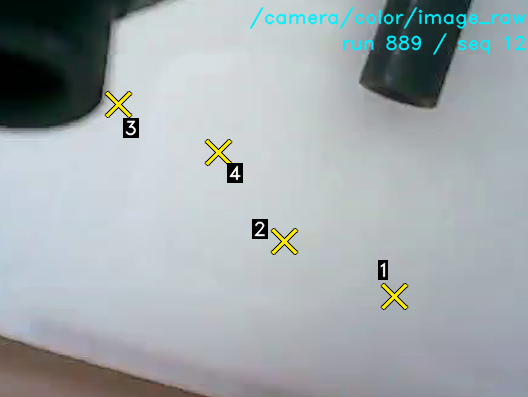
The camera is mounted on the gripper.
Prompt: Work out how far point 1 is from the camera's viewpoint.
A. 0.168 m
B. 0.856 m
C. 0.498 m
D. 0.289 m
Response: D.

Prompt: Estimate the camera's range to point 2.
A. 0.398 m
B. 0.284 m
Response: B.

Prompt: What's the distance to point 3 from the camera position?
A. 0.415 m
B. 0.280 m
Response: B.

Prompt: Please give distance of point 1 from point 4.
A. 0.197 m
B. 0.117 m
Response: B.

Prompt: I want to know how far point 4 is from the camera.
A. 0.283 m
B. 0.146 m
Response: A.

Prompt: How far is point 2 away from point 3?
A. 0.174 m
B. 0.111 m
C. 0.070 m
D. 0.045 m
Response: B.

